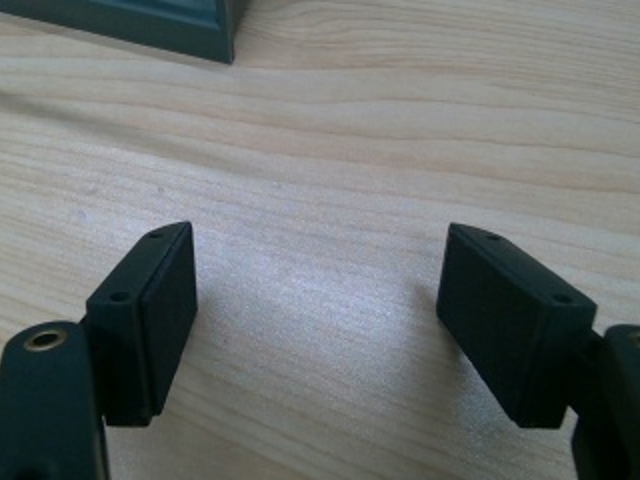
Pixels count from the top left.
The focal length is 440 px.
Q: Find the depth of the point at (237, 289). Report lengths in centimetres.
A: The camera is 10.7cm from the point at (237, 289).
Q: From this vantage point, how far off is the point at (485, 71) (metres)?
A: About 0.152m.
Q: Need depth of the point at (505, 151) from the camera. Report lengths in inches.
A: Approximately 5.3in.
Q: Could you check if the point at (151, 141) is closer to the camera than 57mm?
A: no
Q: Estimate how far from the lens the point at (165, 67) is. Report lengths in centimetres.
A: I'd estimate 14.3cm.
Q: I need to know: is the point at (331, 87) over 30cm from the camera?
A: no
